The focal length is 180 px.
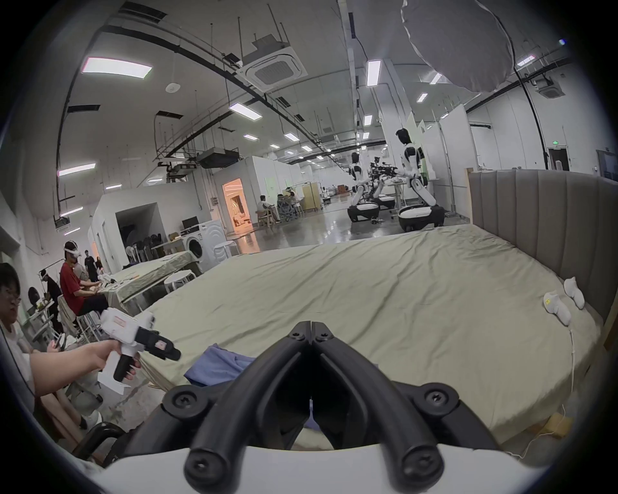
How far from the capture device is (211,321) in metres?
0.586

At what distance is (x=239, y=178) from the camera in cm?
724.3

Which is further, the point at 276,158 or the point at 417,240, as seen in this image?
the point at 276,158

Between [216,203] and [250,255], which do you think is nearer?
[250,255]

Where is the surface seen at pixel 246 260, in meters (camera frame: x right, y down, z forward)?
(-0.464, 0.100, 1.305)

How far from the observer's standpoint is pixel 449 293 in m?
0.434

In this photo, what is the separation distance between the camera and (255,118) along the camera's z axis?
4.258 metres

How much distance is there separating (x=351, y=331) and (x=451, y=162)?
11.682 feet

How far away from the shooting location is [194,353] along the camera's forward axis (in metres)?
0.420

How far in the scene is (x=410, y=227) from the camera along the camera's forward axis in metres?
2.411

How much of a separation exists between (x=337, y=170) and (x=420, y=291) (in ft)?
26.300

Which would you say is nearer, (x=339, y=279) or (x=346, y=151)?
(x=339, y=279)

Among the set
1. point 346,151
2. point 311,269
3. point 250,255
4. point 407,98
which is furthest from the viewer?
point 346,151

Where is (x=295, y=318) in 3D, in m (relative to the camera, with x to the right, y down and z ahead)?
(-0.040, 0.218, 0.530)

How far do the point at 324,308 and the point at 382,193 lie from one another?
5.578 metres

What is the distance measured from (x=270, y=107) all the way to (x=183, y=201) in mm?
5277

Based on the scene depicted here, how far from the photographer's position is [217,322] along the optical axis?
22.79 inches

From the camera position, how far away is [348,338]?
1.325 feet

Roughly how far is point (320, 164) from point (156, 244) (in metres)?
7.659

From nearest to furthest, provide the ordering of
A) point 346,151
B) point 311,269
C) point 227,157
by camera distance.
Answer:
point 311,269
point 227,157
point 346,151

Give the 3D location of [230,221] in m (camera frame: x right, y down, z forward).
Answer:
(-3.441, -1.127, 7.601)

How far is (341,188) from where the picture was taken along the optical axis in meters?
7.736

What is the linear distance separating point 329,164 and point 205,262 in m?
6.838
